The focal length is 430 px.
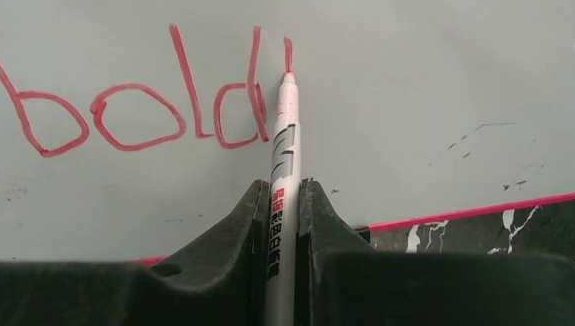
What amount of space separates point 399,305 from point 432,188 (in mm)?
228

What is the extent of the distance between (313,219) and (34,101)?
130 mm

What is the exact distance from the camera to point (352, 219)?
0.26 metres

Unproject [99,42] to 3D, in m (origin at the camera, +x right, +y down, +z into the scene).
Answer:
(-0.068, -0.044, 0.159)

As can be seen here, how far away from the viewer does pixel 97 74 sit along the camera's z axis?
168 mm

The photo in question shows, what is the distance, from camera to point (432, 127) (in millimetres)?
213

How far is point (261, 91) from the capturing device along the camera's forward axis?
0.602ft

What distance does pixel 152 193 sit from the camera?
217 millimetres

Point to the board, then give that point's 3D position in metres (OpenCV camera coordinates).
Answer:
(444,16), at (0.064, -0.059, 0.169)

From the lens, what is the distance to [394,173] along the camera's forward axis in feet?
0.77

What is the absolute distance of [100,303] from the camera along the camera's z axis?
3.4 centimetres

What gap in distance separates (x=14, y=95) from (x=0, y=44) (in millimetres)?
22

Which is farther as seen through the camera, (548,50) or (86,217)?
(86,217)

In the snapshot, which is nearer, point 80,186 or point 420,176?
point 80,186

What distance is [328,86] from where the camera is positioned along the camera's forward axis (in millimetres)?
186

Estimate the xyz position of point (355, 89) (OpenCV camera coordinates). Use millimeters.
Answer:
(30, -33, 189)

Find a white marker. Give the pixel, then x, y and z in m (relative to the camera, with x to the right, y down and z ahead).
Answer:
(284, 135), at (-0.001, -0.010, 0.158)

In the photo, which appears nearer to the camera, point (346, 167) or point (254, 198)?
point (254, 198)

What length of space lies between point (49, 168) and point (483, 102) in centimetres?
20.3
